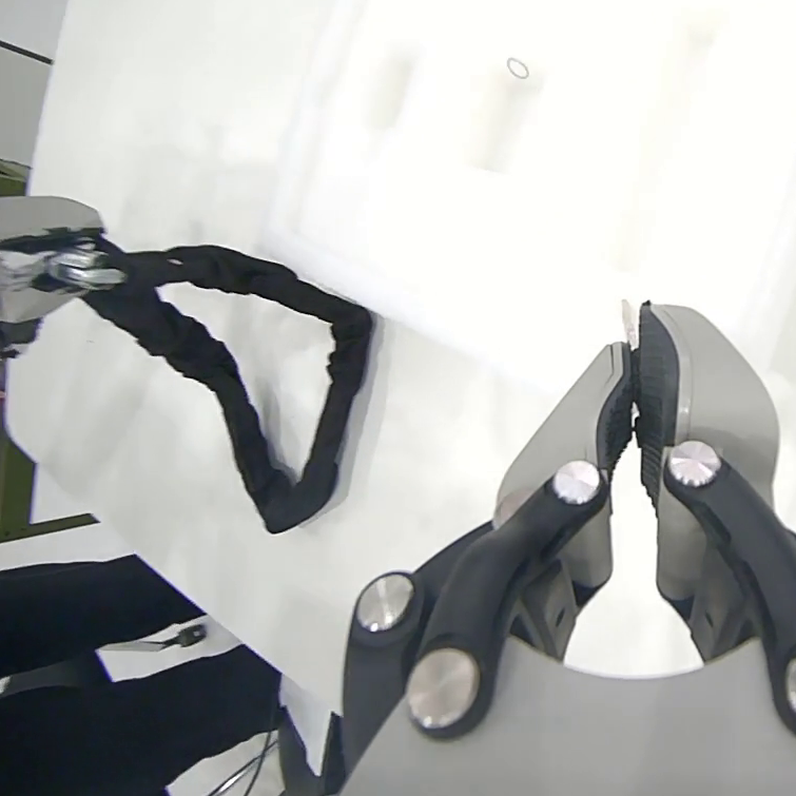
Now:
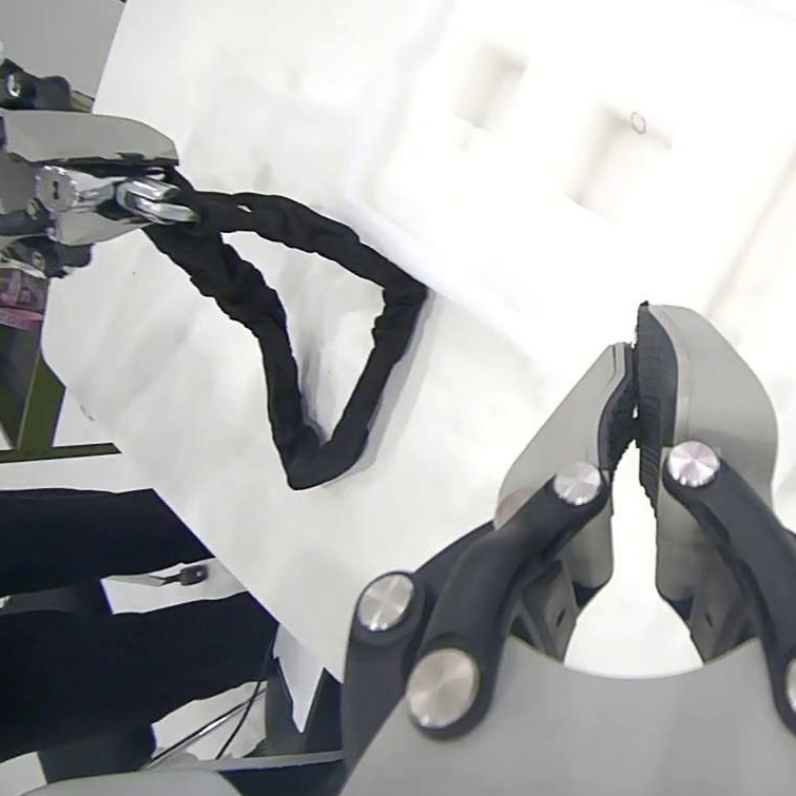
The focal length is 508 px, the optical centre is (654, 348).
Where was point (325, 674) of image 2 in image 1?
[333, 717]
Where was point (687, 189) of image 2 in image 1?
[608, 195]
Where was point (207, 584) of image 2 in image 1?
[205, 643]
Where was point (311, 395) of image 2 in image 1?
[275, 439]
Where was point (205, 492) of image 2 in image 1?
[184, 549]
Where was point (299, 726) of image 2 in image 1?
[315, 771]
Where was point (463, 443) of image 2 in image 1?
[430, 466]
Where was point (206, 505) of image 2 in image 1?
[187, 562]
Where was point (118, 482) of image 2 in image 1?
[102, 551]
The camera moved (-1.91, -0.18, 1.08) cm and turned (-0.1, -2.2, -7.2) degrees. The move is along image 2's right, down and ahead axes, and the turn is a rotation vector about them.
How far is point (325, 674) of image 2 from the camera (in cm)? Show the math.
Same point in image 1: (333, 717)
Lens distortion: too large to triangulate
Estimated depth ≈ 66.5 cm
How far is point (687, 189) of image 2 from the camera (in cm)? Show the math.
Same point in image 1: (608, 195)
Lens distortion: small
Corrected for the turn = (608, 195) rotated by (0.1, 2.2, 7.2) degrees = (647, 191)
Parallax in x = 647 - 687 = -40 px
Pixels from centre = 647 - 654 = -7 px
Depth = (focal length · move right - pixels from centre · move ahead) / parallax = (508 · (-1.91) - (-7) · 1.08) / (-40) = (-970.28 - (-7.56)) / (-40) = -962.72 / (-40) = 24.1 cm
